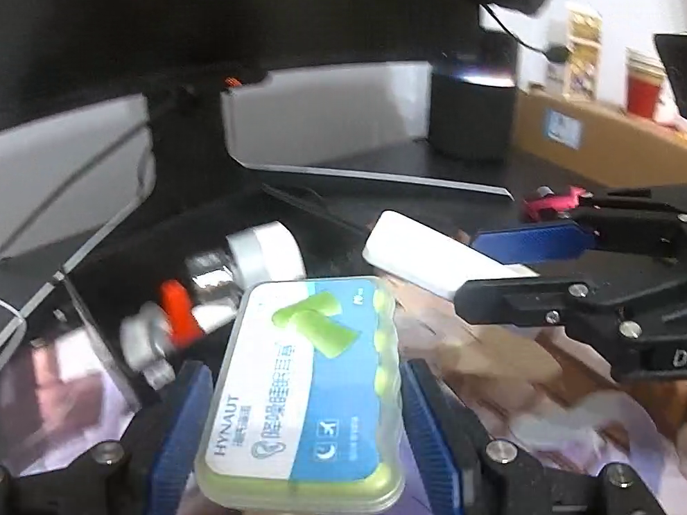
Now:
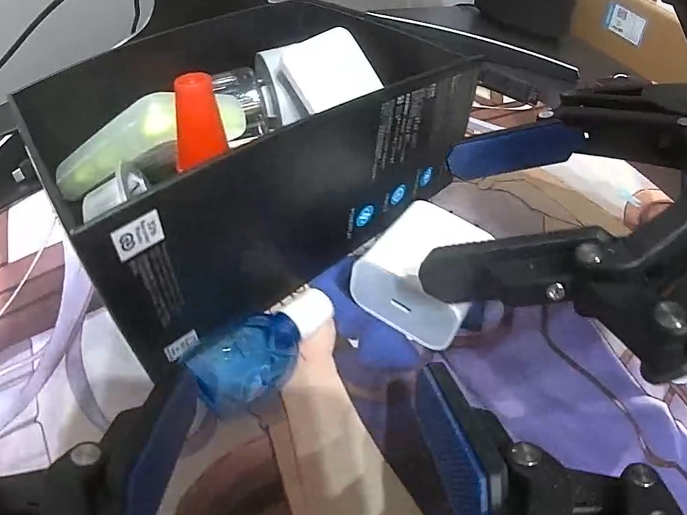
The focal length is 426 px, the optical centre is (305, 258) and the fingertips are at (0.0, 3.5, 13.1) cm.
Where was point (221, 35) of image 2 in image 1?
[204, 222]
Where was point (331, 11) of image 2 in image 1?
[281, 201]
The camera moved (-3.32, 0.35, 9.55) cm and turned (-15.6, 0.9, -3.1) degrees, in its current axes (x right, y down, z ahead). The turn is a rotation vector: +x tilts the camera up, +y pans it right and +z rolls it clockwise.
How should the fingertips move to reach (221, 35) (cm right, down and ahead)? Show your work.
In image 1: (204, 222)
Lens distortion: too large to triangulate
Depth by eye ≈ 19.6 cm
Right of the camera ≈ -4.3 cm
Down from the camera ≈ -11.6 cm
Offset = (right, down, depth) − fingertips = (-4.3, -11.6, 19.6) − (0.0, 3.5, 13.1) = (-4.3, -15.1, 6.5) cm
Would the fingertips close on that exact spot? no
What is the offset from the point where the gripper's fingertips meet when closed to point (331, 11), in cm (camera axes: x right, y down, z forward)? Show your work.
In image 1: (281, 201)
Lens distortion: too large to triangulate
Depth by eye ≈ 20.7 cm
Right of the camera ≈ 1.5 cm
Down from the camera ≈ -13.6 cm
Offset = (right, down, depth) − fingertips = (1.5, -13.6, 20.7) − (0.0, 3.5, 13.1) = (1.5, -17.1, 7.6) cm
Would the fingertips close on that exact spot? no
